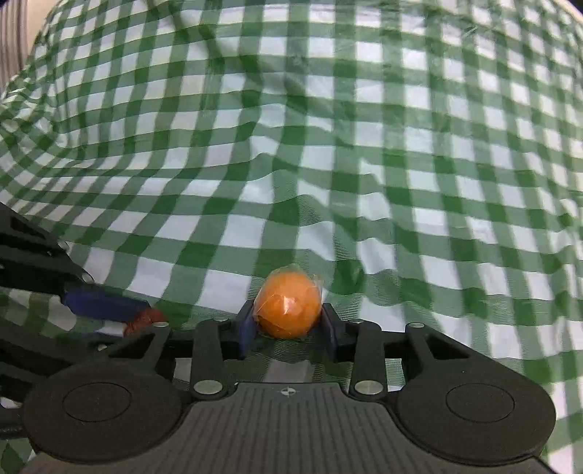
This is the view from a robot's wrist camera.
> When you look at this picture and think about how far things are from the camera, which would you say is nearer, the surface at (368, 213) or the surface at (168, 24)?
the surface at (368, 213)
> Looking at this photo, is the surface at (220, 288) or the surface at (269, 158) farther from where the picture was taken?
the surface at (269, 158)
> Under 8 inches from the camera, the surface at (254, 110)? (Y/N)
N
